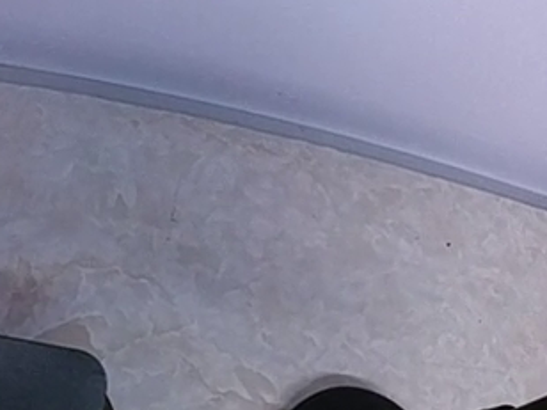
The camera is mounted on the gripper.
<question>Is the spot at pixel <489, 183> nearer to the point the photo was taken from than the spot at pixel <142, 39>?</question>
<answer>no</answer>
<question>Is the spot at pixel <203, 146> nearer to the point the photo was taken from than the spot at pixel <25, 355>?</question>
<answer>no</answer>
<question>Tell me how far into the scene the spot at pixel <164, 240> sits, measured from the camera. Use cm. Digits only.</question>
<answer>39.7</answer>
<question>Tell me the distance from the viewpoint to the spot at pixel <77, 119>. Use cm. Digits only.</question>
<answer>42.5</answer>
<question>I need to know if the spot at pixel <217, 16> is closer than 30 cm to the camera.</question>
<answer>no</answer>
